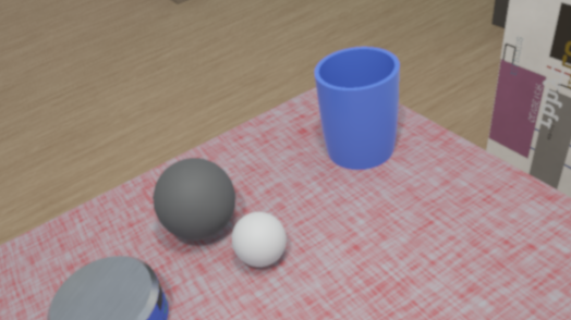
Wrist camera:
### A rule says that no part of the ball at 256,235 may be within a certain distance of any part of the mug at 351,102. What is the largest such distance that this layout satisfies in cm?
10

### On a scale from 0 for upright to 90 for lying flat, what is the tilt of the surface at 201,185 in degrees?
53

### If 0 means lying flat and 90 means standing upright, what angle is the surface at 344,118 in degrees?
89

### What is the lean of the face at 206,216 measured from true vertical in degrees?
12

